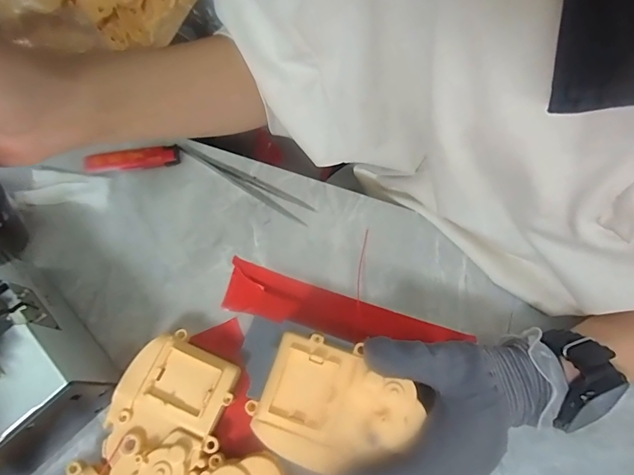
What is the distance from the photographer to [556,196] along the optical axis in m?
0.24

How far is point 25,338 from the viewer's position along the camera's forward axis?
0.774 feet

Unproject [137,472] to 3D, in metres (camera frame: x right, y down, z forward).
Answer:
(-0.109, 0.143, 0.251)

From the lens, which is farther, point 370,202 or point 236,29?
point 370,202

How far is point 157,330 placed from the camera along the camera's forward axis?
31.7 centimetres

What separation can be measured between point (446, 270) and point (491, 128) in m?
0.14

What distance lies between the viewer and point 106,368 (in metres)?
0.29

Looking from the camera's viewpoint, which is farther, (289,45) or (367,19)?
(289,45)

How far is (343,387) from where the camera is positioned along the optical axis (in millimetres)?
248

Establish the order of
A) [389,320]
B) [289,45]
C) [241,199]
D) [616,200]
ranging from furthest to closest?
1. [241,199]
2. [389,320]
3. [289,45]
4. [616,200]

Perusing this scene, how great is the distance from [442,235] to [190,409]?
0.764 ft

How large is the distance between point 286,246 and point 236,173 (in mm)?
82

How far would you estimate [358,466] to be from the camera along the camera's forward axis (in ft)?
0.77

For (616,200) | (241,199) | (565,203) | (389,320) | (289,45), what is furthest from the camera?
(241,199)

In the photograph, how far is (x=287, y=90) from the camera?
29.8 cm

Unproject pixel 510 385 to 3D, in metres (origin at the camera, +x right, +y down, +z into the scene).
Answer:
(0.119, 0.091, 0.253)

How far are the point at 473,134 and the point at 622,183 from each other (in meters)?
0.08

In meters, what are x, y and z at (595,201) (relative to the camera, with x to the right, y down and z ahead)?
(0.153, -0.020, 0.226)

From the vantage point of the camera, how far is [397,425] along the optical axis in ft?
0.79

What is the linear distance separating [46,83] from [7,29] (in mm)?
599

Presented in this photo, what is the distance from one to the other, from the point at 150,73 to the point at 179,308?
0.577 feet

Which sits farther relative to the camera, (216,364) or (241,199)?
(241,199)

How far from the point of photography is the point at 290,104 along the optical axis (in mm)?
304
